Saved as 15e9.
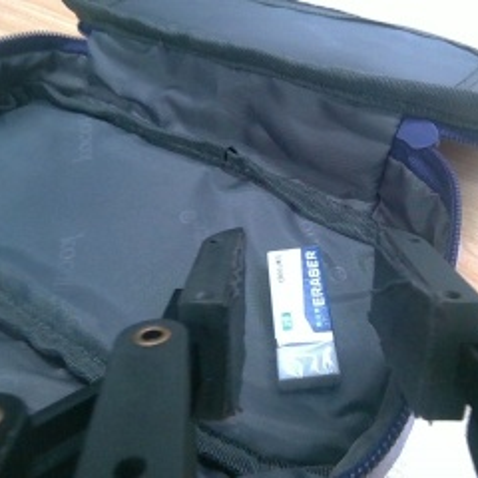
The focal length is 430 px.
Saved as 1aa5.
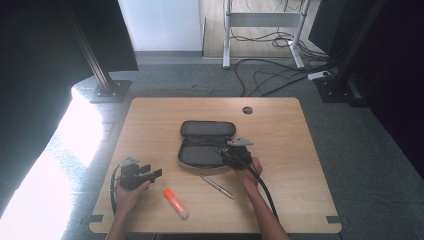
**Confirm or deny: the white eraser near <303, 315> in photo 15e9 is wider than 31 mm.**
No

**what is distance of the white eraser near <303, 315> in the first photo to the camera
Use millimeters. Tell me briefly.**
Its depth is about 131 mm.

